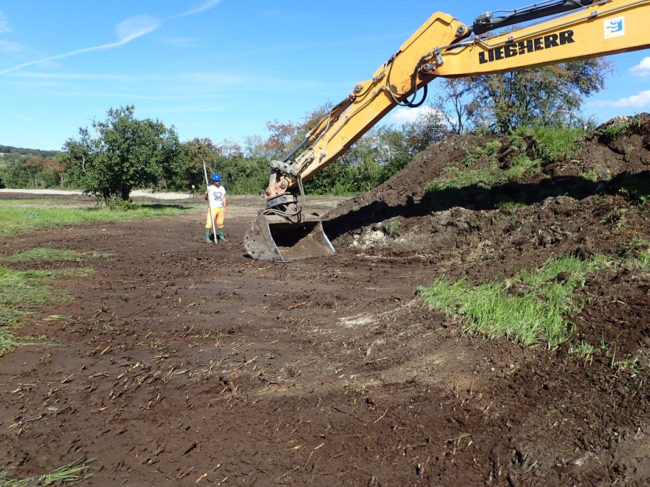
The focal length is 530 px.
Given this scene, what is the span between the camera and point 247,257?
10.5 meters

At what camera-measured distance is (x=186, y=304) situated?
7084 mm

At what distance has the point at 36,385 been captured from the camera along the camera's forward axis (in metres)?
4.60

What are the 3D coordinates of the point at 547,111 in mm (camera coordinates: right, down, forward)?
(9374, -5570, 22314)

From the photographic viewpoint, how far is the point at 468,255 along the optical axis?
9.04 meters

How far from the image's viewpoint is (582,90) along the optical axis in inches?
903

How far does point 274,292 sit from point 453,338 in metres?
3.26

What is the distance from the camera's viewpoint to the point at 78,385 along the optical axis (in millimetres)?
4615

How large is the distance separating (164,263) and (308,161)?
129 inches

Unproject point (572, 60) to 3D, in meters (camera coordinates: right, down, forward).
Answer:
(3.24, -2.40, 6.95)

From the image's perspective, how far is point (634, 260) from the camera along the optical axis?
568cm

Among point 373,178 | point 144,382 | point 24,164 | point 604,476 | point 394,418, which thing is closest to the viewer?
point 604,476

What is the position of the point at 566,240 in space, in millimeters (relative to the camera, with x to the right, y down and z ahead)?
(3316, -38, 7273)

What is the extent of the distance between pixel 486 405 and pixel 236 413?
1866 millimetres

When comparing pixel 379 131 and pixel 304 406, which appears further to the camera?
pixel 379 131

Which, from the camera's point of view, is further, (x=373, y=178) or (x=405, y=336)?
(x=373, y=178)

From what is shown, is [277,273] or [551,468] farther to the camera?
[277,273]

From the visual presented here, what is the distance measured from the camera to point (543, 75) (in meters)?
22.1

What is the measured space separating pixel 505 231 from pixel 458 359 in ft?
15.5

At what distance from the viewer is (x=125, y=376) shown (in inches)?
187

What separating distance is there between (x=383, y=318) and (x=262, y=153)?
4042 centimetres

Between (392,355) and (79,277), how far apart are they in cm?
577

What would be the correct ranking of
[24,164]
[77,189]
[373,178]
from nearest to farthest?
1. [373,178]
2. [77,189]
3. [24,164]
